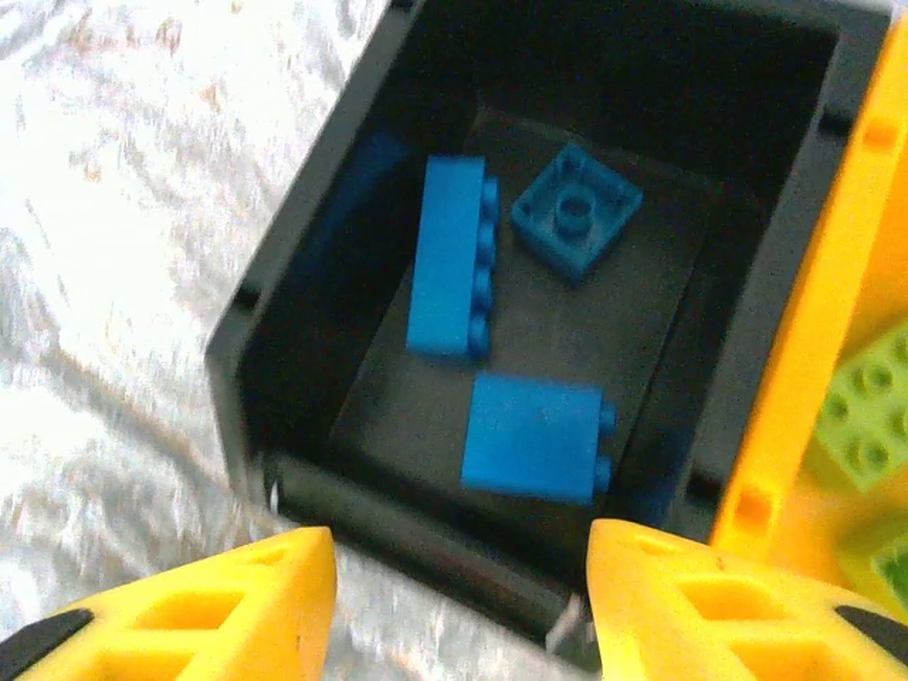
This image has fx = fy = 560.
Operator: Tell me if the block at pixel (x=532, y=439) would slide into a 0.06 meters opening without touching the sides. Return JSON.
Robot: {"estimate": true}
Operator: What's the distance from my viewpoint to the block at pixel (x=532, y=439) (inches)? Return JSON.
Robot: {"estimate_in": 6.4}
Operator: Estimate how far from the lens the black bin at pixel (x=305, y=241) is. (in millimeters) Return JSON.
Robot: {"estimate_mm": 140}
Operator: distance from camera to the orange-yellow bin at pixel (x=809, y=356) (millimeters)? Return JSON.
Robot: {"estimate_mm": 115}
